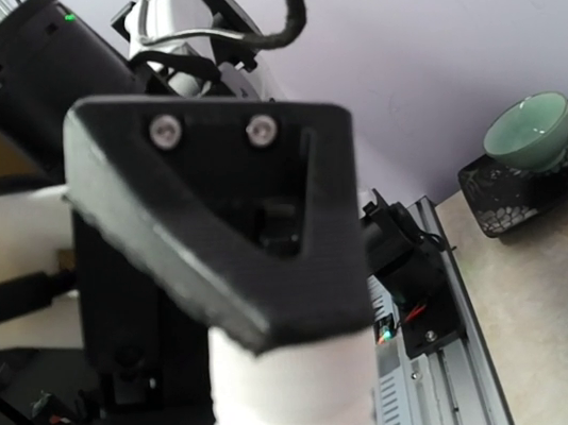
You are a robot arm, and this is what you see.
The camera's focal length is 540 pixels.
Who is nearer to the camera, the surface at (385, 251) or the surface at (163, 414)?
The surface at (163, 414)

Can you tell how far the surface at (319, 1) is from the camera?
About 70.7 cm

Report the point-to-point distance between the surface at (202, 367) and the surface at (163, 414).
About 1.8 cm

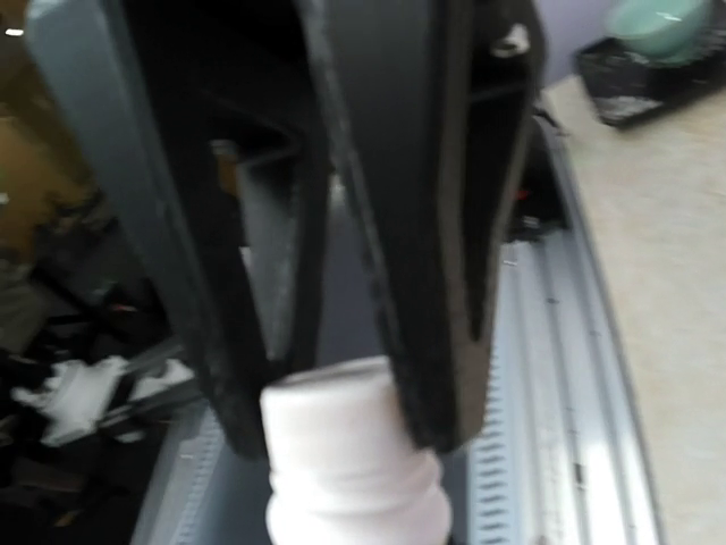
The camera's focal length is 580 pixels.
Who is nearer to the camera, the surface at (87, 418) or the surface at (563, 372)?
The surface at (563, 372)

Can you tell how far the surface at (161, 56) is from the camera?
About 7.8 cm

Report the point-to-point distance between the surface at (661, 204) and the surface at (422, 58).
About 49.5 cm

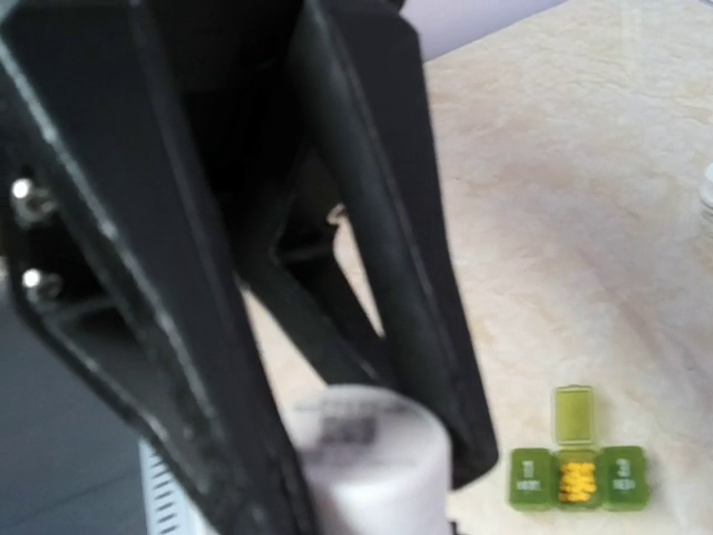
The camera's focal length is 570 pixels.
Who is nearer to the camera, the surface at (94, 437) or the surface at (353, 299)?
The surface at (353, 299)

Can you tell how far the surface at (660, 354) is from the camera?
About 38.5 cm

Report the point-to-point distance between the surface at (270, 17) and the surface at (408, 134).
About 2.8 cm

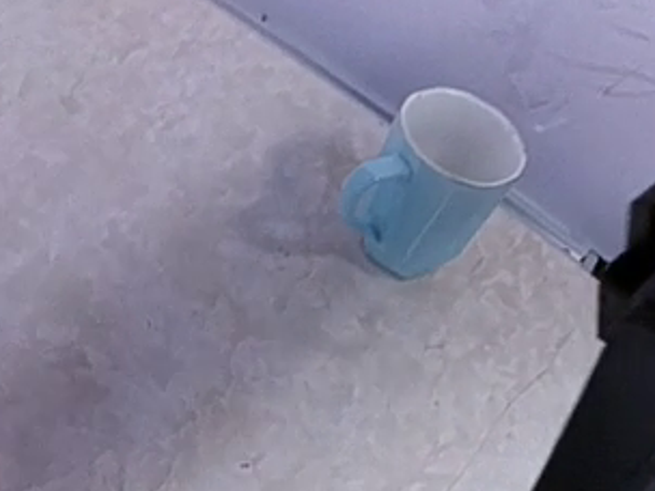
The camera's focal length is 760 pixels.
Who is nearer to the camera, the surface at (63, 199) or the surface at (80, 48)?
The surface at (63, 199)

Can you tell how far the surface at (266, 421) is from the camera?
About 42.4 cm

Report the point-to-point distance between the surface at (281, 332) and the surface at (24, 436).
About 16.6 cm

